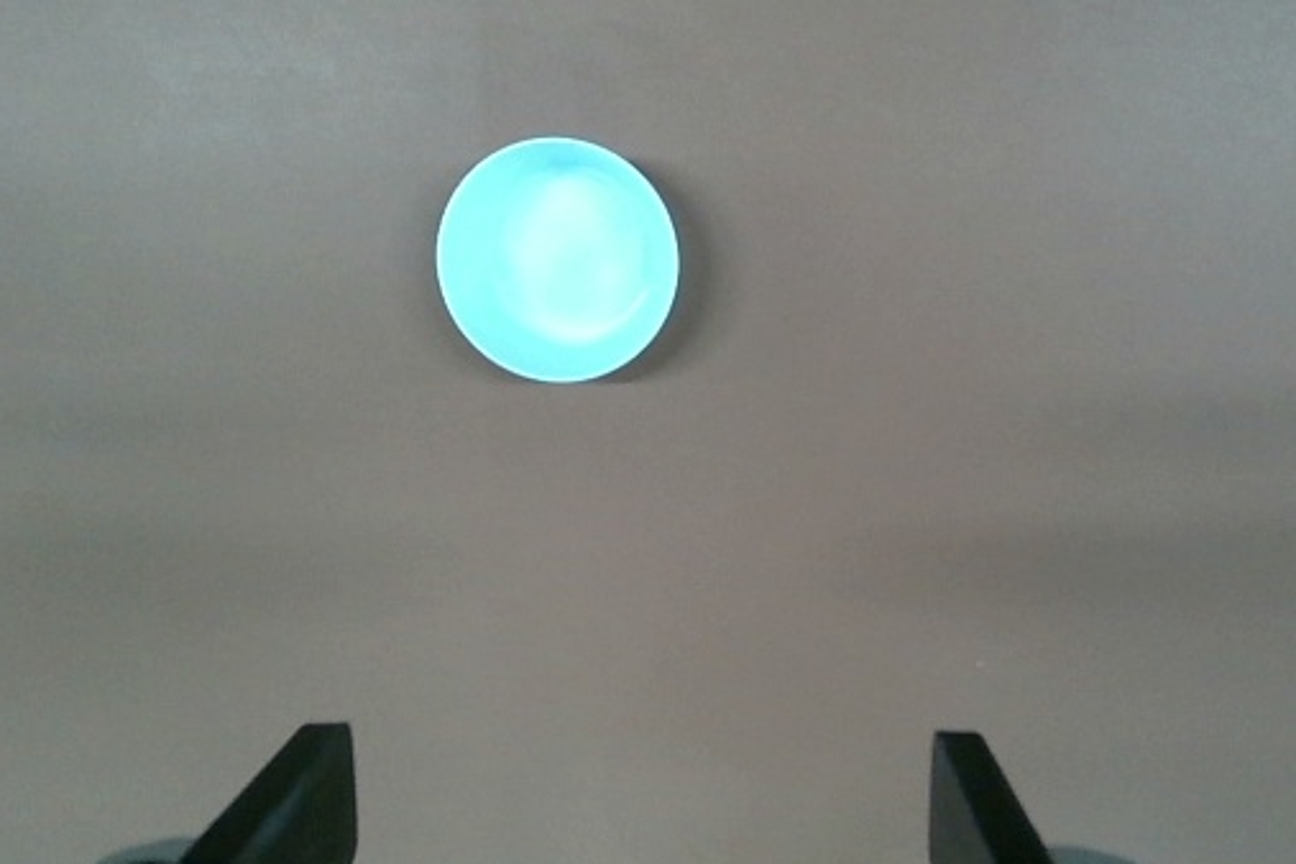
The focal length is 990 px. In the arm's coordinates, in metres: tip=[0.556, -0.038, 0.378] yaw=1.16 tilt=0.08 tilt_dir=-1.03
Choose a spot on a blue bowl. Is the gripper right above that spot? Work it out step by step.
Blue bowl: pixel (558, 259)
Where the gripper would land: (721, 378)
Error right in the image ≈ -0.085 m
Error up in the image ≈ 0.065 m
Image right, in the arm's axes = (cos(yaw), sin(yaw)) = (cos(1.16), sin(1.16)) = (0.399, 0.917)
Image up, in the arm's axes = (-sin(yaw), cos(yaw)) = (-0.917, 0.399)
Move = error right × image right + error up × image up = -0.085 × (0.399, 0.917) + 0.065 × (-0.917, 0.399) = (-0.094, -0.052) m
Goal = tip + move = (0.556, -0.038) + (-0.094, -0.052) = (0.462, -0.090) m
Length of the move = √((-0.094)² + (-0.052)²) = 0.107 m
Lined up (within 0.02 m)? 0.107 ≥ 0.02, so no
